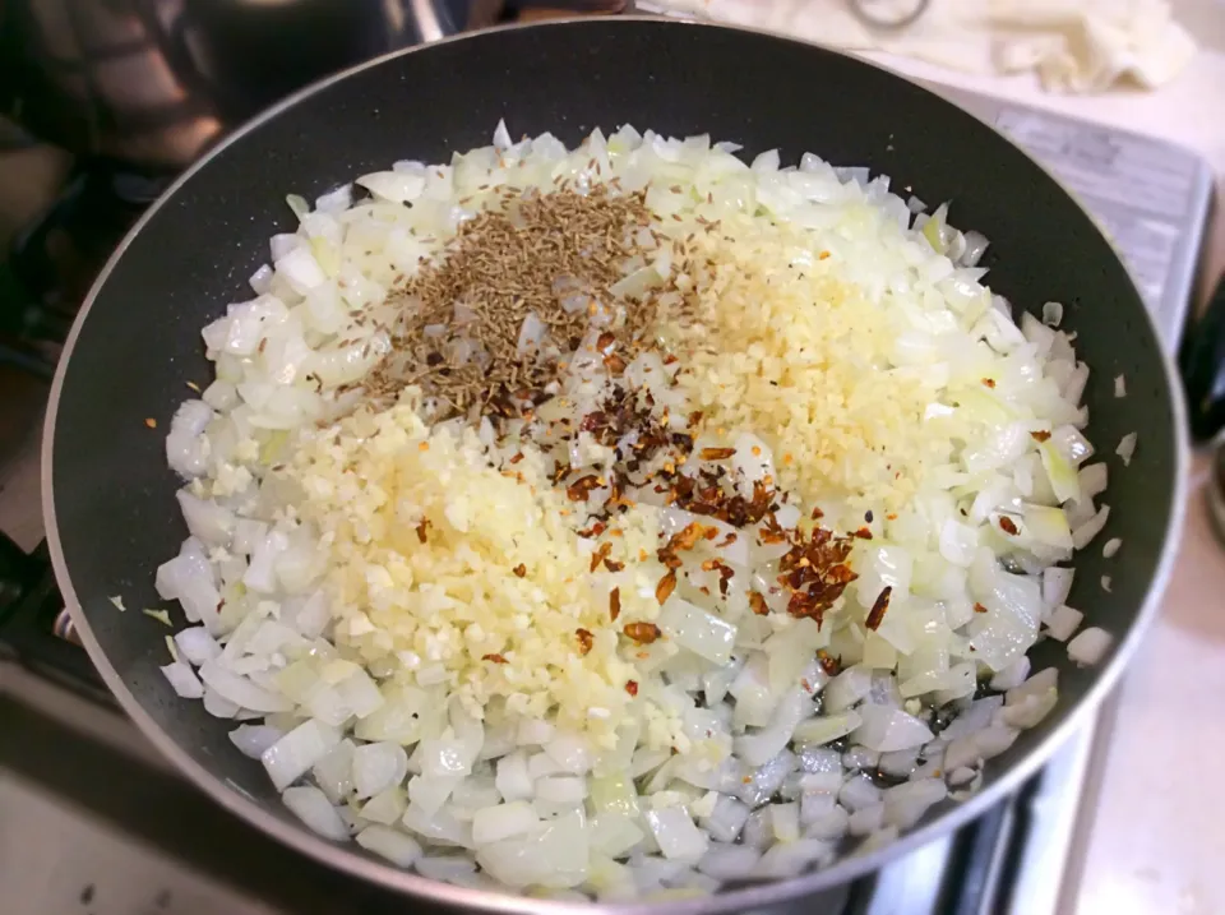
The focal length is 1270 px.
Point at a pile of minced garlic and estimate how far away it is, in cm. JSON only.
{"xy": [476, 568], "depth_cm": 28.5}
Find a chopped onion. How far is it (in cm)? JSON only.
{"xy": [297, 752], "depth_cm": 28.3}
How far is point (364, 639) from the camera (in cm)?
28.8
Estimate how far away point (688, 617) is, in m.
0.289
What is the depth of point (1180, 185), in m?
0.381
